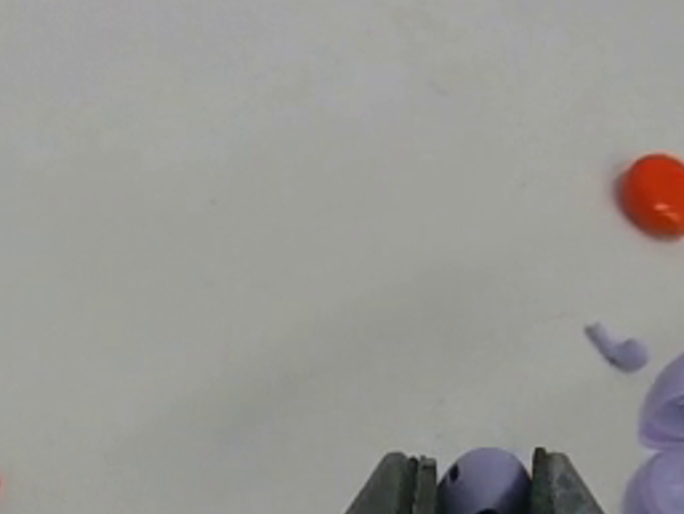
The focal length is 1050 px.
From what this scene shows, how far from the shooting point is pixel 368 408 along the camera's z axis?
1.451 ft

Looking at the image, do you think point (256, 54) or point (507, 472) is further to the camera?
point (256, 54)

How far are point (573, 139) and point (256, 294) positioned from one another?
216mm

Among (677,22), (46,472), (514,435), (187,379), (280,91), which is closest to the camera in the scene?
(46,472)

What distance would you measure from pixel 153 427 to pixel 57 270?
7.6cm

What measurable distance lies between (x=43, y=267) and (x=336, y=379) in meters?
0.12

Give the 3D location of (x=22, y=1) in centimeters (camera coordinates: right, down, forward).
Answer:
(-14.1, -11.4, 50.4)

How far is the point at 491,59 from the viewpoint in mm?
584

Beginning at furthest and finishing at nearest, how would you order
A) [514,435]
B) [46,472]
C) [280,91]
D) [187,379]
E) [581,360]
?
[280,91] > [581,360] > [514,435] > [187,379] > [46,472]

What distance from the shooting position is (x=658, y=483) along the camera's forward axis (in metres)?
0.20

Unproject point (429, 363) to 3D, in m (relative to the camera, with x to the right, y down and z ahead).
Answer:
(0.040, 0.048, 0.464)

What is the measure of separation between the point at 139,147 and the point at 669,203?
0.27 m

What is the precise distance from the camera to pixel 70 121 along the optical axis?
1.562 ft

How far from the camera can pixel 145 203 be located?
18.27 inches

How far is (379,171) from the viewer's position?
51.5 centimetres

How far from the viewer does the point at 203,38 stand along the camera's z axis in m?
0.53

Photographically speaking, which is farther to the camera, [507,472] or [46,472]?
[46,472]

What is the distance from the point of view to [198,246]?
461 mm

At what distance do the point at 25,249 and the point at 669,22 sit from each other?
1.400 ft

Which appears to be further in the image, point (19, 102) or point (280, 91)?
point (280, 91)

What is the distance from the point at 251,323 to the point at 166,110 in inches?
4.43

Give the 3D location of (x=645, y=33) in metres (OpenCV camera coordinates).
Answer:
(0.189, -0.139, 0.644)

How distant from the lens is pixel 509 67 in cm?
58.5
